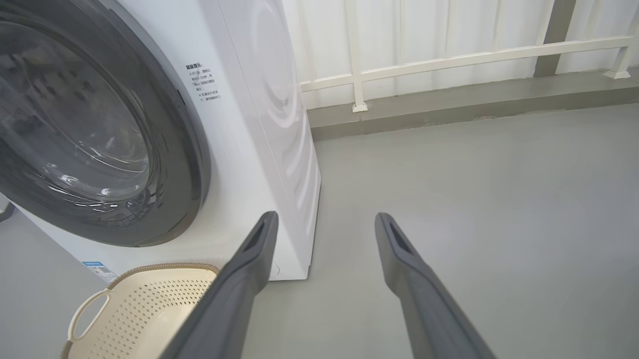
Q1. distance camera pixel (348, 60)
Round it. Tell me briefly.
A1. 105 centimetres, roughly.

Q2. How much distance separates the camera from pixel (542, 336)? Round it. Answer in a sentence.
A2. The camera is 38 centimetres from pixel (542, 336).

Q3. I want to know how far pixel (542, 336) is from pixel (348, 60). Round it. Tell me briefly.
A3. ~104 centimetres

